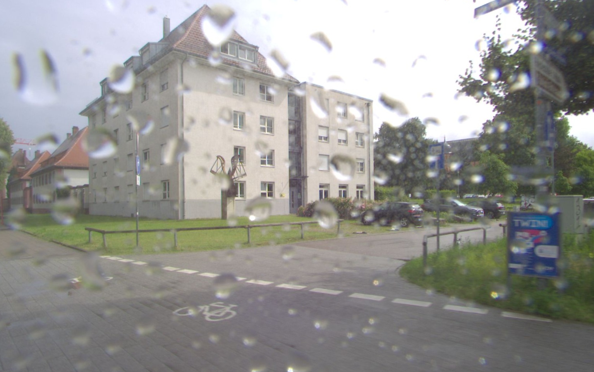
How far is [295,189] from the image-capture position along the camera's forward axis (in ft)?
118

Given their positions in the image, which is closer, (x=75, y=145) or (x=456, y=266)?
(x=456, y=266)

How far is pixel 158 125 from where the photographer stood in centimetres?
2994

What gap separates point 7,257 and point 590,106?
15.4 meters

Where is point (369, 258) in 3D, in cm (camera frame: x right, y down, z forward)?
(194, 189, 1026)

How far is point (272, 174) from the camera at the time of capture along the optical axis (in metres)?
33.0

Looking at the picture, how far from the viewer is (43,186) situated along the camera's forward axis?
66.2 metres

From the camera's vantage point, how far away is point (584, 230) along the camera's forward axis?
10196 mm

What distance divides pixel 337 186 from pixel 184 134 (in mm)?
17181

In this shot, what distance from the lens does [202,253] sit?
37.3ft

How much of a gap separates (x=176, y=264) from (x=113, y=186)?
108 ft

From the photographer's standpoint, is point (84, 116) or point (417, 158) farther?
point (417, 158)

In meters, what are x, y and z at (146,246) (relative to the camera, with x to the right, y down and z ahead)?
(-5.03, 1.92, 12.55)

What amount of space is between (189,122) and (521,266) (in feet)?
83.9

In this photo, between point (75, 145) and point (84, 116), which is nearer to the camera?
point (84, 116)

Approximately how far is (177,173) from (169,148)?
2.19m

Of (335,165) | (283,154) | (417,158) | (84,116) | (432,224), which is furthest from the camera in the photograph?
(417,158)

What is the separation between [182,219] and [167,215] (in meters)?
2.55

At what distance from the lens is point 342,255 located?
11.0m

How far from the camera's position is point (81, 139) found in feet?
203

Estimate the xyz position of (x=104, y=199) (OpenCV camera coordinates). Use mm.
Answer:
(-20683, 1404, 40455)

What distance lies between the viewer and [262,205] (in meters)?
32.2

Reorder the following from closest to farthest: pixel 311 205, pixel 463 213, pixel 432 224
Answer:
pixel 432 224, pixel 463 213, pixel 311 205
